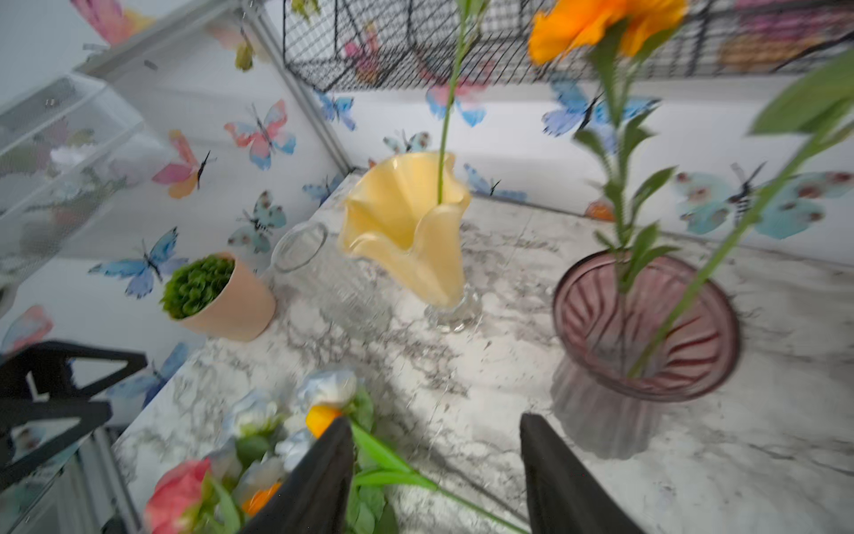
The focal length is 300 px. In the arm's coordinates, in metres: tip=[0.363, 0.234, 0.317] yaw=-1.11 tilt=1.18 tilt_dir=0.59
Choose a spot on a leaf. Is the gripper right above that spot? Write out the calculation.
Leaf: pixel (375, 447)
Going straight down, the gripper lands at: (516, 507)
Offset right in the picture ~ -0.136 m
Offset up in the picture ~ 0.044 m
Picture right, in the arm's axes = (cos(yaw), sin(yaw)) = (cos(-1.11), sin(-1.11)) = (0.445, -0.896)
Picture up, in the arm's axes = (-sin(yaw), cos(yaw)) = (0.896, 0.445)
Move = offset right * picture right + offset up * picture up = -0.136 * (0.445, -0.896) + 0.044 * (0.896, 0.445) = (-0.021, 0.141) m
Goal = tip + move = (0.363, 0.234) + (-0.021, 0.141) = (0.342, 0.375) m
Length of the move = sqrt((-0.021)**2 + 0.141**2) = 0.143 m
Lined up (within 0.02 m)? 0.143 >= 0.02, so no
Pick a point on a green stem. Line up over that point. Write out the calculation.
Green stem: pixel (455, 497)
Going straight down, the gripper lands at: (516, 507)
Offset right in the picture ~ -0.065 m
Offset up in the picture ~ 0.008 m
Picture right, in the arm's axes = (cos(yaw), sin(yaw)) = (cos(-1.11), sin(-1.11)) = (0.445, -0.896)
Picture up, in the arm's axes = (-sin(yaw), cos(yaw)) = (0.896, 0.445)
Move = offset right * picture right + offset up * picture up = -0.065 * (0.445, -0.896) + 0.008 * (0.896, 0.445) = (-0.022, 0.062) m
Goal = tip + move = (0.363, 0.234) + (-0.022, 0.062) = (0.341, 0.296) m
Length of the move = sqrt((-0.022)**2 + 0.062**2) = 0.066 m
Already lined up (within 0.02 m)? 0.066 >= 0.02, so no
